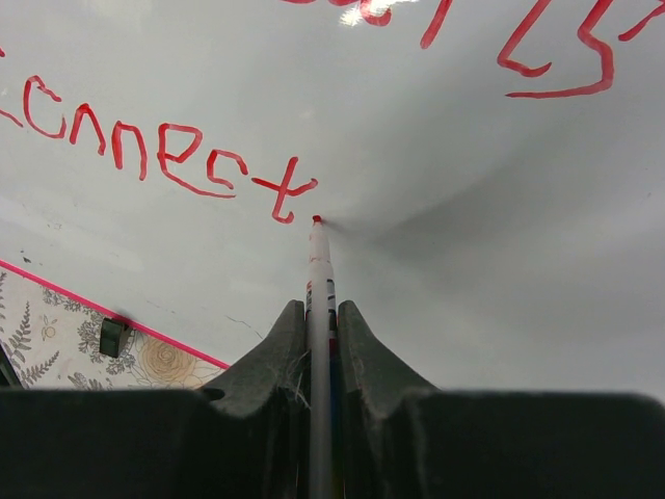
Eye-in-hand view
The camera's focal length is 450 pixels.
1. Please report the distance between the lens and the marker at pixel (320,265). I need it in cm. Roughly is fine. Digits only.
16
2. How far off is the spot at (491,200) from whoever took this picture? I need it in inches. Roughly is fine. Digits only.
6
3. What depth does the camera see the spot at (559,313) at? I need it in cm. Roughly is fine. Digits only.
19
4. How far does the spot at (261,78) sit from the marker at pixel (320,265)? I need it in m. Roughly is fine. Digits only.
0.07
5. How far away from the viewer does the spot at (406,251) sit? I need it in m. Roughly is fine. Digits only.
0.19
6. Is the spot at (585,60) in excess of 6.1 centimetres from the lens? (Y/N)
Y
